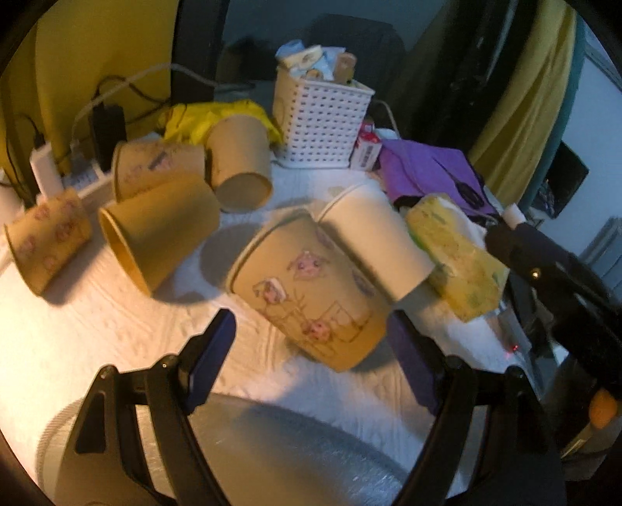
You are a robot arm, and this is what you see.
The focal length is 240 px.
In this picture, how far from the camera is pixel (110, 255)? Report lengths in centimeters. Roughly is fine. It's 16 centimeters away.
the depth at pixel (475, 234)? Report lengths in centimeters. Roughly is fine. 17 centimeters from the camera.
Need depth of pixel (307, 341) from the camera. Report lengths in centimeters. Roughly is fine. 12 centimeters or so.
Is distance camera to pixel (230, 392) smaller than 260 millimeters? yes
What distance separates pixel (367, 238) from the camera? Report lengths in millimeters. 157 millimeters or so.
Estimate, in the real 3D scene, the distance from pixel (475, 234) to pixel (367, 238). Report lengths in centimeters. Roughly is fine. Estimated: 11 centimeters.
